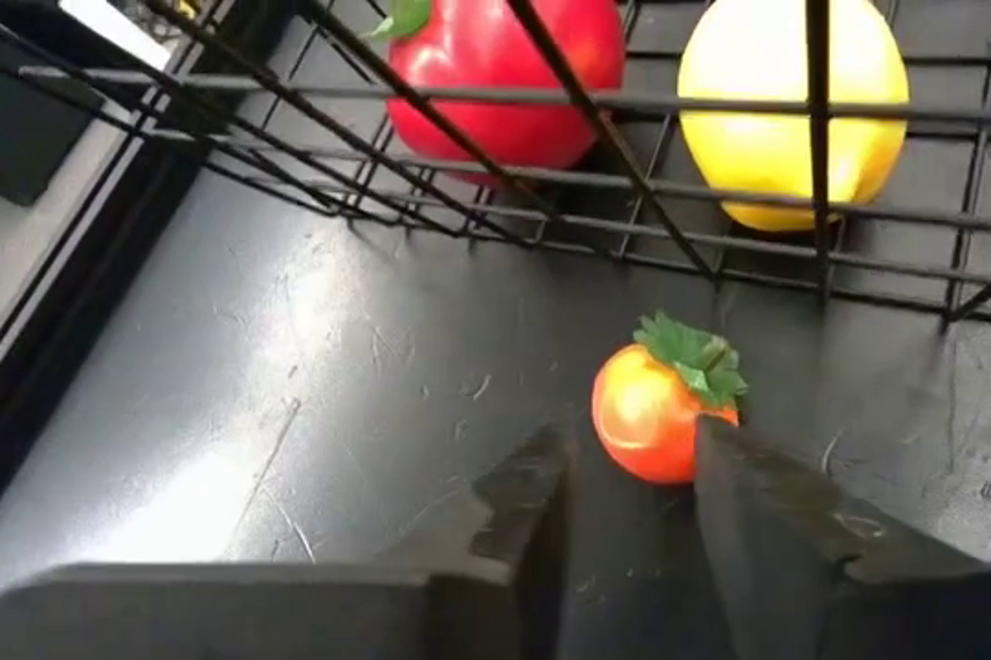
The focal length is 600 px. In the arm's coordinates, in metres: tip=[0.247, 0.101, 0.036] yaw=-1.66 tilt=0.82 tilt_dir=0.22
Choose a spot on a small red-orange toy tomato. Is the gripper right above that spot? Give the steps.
Small red-orange toy tomato: pixel (657, 407)
Spot straight below the gripper: (652, 455)
Error right in the image ~ 0.002 m
Error up in the image ~ 0.009 m
Image right, in the arm's axes = (cos(yaw), sin(yaw)) = (cos(-1.66), sin(-1.66)) = (-0.089, -0.996)
Image up, in the arm's axes = (-sin(yaw), cos(yaw)) = (0.996, -0.089)
Move = error right * image right + error up * image up = 0.002 * (-0.089, -0.996) + 0.009 * (0.996, -0.089) = (0.009, -0.003) m
Target = tip + move = (0.247, 0.101) + (0.009, -0.003) = (0.256, 0.098) m
Distance to move = sqrt(0.009**2 + (-0.003)**2) = 0.009 m
Lined up (within 0.02 m)? 0.009 < 0.02, so yes
